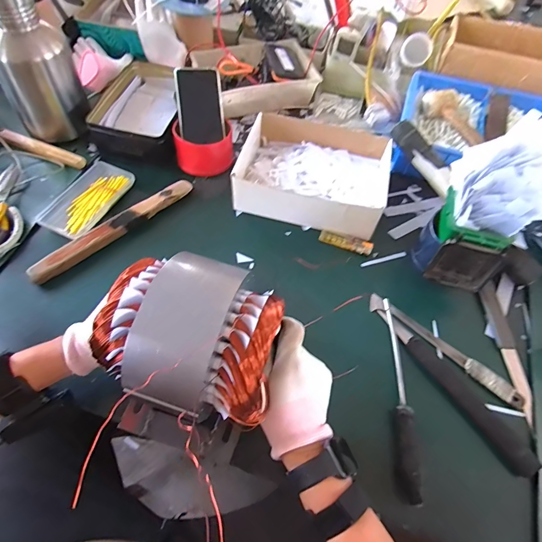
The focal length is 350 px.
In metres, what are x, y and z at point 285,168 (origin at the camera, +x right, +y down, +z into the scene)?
(0.026, -0.176, 0.607)

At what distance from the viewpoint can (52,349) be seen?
37.5 cm

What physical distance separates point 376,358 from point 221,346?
25.9cm

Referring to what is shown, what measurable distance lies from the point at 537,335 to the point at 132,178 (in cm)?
68.8

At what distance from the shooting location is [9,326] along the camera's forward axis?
49.8 cm

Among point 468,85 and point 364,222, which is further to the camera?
point 468,85

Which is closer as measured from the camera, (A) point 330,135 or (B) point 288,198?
(B) point 288,198

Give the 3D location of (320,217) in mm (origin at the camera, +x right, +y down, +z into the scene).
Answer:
(81, -87, 570)

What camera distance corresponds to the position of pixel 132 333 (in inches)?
11.48

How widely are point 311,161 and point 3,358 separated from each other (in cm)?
52.0

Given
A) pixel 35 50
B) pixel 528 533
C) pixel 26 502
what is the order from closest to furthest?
1. pixel 528 533
2. pixel 26 502
3. pixel 35 50

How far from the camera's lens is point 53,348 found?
375 mm

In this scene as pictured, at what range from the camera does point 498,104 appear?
63.7cm

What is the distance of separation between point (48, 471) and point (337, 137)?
2.301ft

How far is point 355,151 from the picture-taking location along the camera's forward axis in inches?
25.57

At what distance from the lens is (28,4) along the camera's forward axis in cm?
51.5

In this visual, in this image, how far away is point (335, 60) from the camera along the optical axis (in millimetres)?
759

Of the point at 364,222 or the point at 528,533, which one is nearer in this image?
the point at 528,533

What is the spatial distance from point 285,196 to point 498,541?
509 mm

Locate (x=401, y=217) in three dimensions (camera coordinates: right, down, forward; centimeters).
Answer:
(23.2, -9.6, 62.5)

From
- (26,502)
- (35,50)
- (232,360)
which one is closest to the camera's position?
(232,360)

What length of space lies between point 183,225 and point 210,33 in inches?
18.80

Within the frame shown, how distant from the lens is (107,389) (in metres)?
0.46
